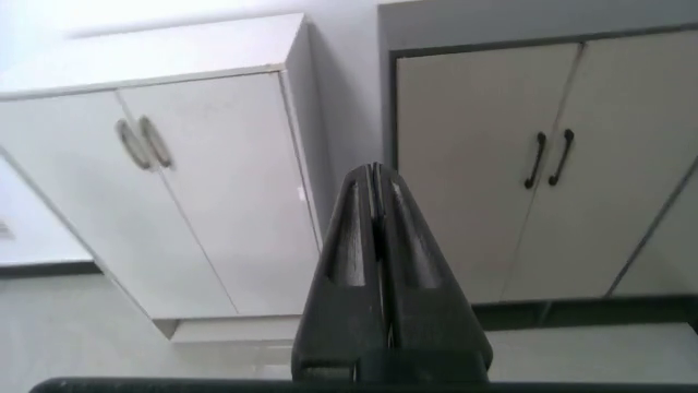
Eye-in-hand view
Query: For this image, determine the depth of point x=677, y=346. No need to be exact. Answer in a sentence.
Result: The z-distance from the camera to point x=677, y=346 is 1016 mm.
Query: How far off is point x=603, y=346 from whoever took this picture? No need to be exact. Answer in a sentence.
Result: The depth of point x=603, y=346 is 1028 mm.
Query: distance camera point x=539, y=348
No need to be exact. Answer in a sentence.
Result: Point x=539, y=348 sits 1032 mm from the camera.
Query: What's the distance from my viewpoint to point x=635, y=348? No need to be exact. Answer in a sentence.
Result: The range from the camera to point x=635, y=348 is 1017 mm.
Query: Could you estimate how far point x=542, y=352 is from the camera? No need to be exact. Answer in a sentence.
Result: The estimated depth of point x=542, y=352 from the camera is 1028 mm.
